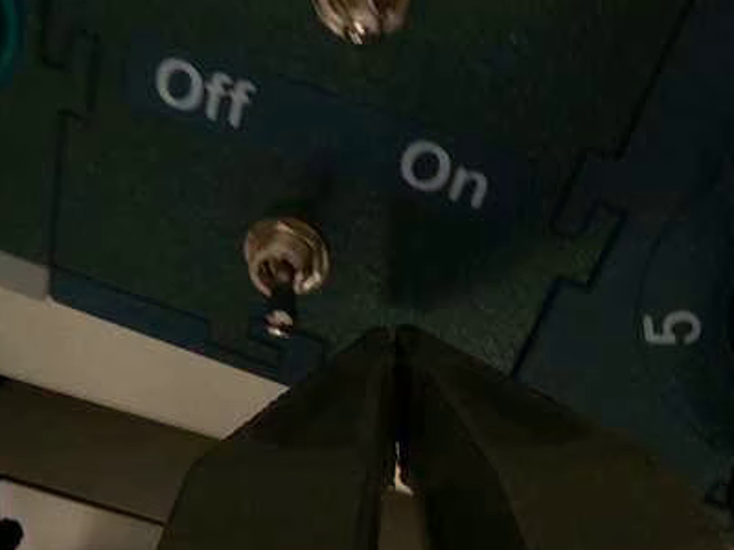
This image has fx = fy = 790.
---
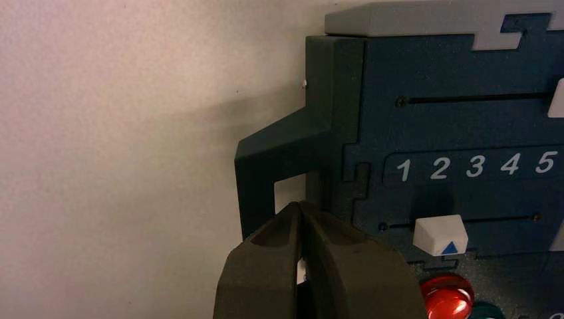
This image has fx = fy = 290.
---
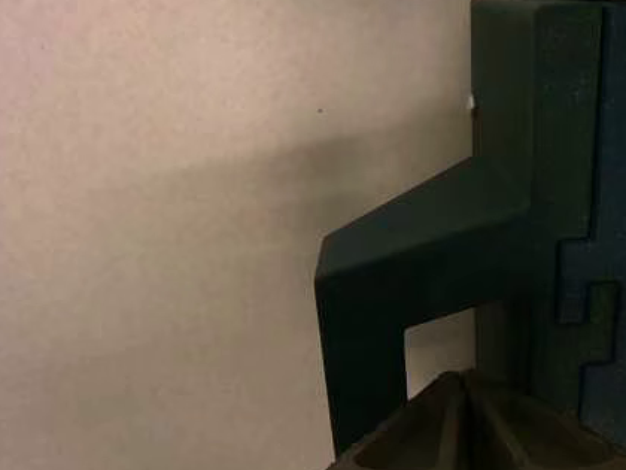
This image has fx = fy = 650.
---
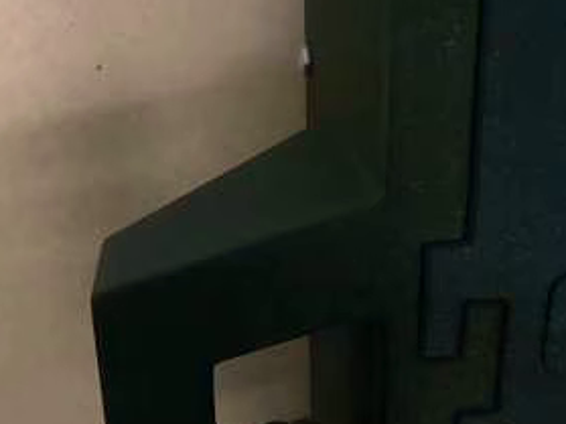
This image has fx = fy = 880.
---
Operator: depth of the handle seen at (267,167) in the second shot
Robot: 0.115 m
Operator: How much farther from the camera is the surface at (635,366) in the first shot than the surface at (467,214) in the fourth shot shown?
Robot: 0.044 m
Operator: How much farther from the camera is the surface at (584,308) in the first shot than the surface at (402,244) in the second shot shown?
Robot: 0.021 m
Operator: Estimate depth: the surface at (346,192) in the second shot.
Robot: 0.113 m
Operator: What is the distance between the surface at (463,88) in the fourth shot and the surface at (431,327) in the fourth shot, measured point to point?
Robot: 0.029 m
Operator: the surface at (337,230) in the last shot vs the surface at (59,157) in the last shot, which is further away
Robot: The surface at (59,157) in the last shot
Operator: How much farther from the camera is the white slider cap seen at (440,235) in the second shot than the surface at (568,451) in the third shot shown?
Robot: 0.022 m
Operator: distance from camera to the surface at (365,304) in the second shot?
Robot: 0.069 m
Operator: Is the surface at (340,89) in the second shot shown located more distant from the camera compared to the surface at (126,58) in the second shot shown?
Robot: No
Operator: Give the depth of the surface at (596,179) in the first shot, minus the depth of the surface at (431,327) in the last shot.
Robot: 0.023 m
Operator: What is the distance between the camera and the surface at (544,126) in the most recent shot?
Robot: 0.100 m
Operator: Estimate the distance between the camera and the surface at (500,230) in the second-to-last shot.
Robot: 0.105 m
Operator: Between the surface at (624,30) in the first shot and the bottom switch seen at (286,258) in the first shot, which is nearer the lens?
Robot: The surface at (624,30) in the first shot
